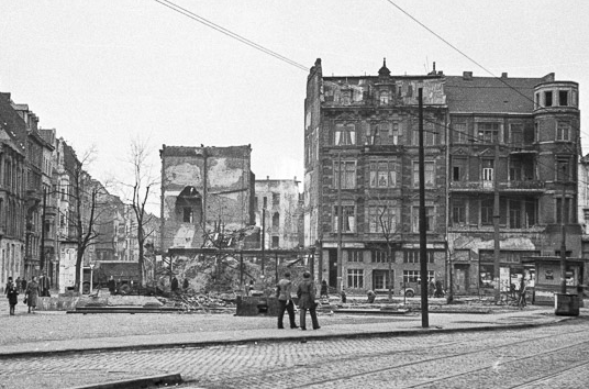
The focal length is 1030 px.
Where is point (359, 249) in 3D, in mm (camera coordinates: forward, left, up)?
(76304, -4819, -4086)

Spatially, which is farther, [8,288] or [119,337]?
[8,288]

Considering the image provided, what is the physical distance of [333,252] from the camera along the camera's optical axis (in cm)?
7674

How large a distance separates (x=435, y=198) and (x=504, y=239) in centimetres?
595

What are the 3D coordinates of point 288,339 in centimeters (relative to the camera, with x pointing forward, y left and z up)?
(2547, 15, -355)

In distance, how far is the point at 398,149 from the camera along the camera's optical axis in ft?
254

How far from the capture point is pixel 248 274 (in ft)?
245

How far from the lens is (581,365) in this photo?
63.8 feet

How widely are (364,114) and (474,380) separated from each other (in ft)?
208

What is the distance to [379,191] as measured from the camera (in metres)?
77.4

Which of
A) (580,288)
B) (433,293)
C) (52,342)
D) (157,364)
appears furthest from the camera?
(433,293)

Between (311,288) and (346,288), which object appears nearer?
(311,288)

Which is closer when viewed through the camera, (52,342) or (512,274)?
(52,342)

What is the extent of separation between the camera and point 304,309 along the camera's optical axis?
95.1 feet

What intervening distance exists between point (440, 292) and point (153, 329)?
35.6 metres

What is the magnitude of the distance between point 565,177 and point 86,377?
216 feet

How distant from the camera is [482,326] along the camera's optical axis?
111 feet

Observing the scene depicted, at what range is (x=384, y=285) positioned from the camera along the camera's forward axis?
250 ft

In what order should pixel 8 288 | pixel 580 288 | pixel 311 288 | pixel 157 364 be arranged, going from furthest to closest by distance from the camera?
pixel 580 288
pixel 8 288
pixel 311 288
pixel 157 364

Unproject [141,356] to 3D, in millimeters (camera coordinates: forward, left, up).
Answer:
(20248, 2993, -3163)

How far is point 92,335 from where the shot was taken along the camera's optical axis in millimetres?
26737

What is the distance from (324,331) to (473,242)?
50136 millimetres

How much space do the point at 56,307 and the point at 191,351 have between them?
23460mm
